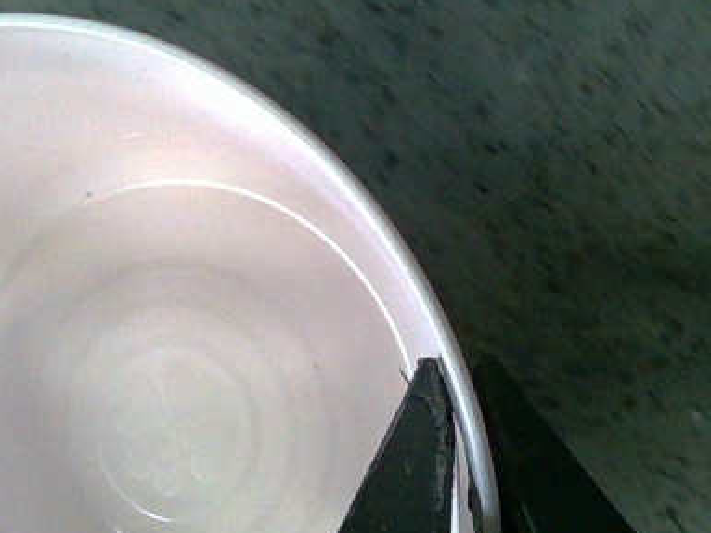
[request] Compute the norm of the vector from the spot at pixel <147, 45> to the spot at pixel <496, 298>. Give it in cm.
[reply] It comes to 7.8 centimeters.
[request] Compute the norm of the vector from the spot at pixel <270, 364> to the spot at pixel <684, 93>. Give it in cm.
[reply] It comes to 8.8 centimeters.
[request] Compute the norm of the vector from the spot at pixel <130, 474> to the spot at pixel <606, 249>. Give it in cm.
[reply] It comes to 9.4 centimeters.
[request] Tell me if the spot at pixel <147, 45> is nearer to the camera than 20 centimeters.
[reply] Yep.
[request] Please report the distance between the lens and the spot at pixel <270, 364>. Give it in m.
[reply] It's roughly 0.131 meters from the lens.
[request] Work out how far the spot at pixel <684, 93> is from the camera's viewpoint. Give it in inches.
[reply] Around 5.0 inches.
